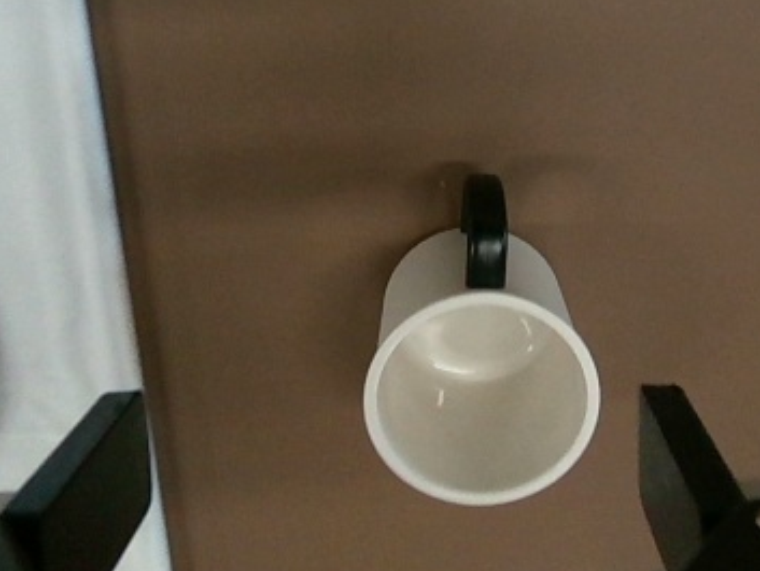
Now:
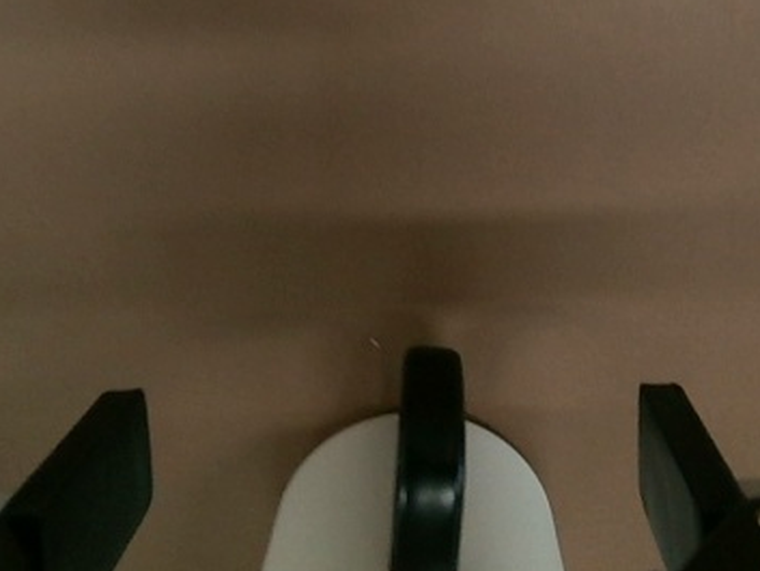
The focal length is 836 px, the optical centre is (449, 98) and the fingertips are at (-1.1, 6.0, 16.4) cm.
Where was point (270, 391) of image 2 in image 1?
[370, 221]
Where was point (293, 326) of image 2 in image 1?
[389, 175]
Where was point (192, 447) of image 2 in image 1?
[325, 258]
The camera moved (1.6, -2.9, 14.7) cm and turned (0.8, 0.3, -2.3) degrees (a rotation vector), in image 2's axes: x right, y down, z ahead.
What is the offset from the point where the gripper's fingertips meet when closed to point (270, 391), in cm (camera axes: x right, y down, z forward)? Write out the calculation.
Match in image 1: (370, 221)
Lens distortion: small
Corrected for the turn = (370, 221) rotated by (-0.8, -0.3, 2.3) degrees = (360, 230)
Shift in y = 230 − 391 = -161 px
Pixels from centre = 230 − 98 = 132 px
Depth = (focal length × move down − pixels from centre × move ahead) / shift = (836 × (-2.9) − 132 × 14.7) / (-161) = (-2424.4 − 1940.4) / (-161) = -4364.8 / (-161) = 27.1 cm
Right of the camera = (x − centre x) × depth / focal length = (270 − 449) × 27.1 / 836 = -5.8 cm
Down from the camera = (y − centre y) × depth / focal length = (391 − 98) × 27.1 / 836 = 9.5 cm
From the fingertips = (right, down, depth) − fingertips = (-5.8, 9.5, 27.1) − (-1.1, 6.0, 16.4) = (-4.7, 3.5, 10.7) cm
Would the fingertips close on that exact spot? no
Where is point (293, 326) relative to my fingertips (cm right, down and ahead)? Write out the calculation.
Match in image 1: (389, 175)
Lens distortion: small
Corrected for the turn = (389, 175) rotated by (-0.8, -0.3, 2.3) degrees = (381, 184)
Shift in y = 184 − 326 = -142 px
Pixels from centre = 184 − 98 = 86 px
Depth = (focal length × move down − pixels from centre × move ahead) / shift = (836 × (-2.9) − 86 × 14.7) / (-142) = (-2424.4 − 1264.2) / (-142) = -3688.6 / (-142) = 26.0 cm
Right of the camera = (x − centre x) × depth / focal length = (293 − 449) × 26.0 / 836 = -4.9 cm
Down from the camera = (y − centre y) × depth / focal length = (326 − 98) × 26.0 / 836 = 7.1 cm
From the fingertips = (right, down, depth) − fingertips = (-4.9, 7.1, 26.0) − (-1.1, 6.0, 16.4) = (-3.8, 1.1, 9.6) cm
Would the fingertips close on that exact spot? no
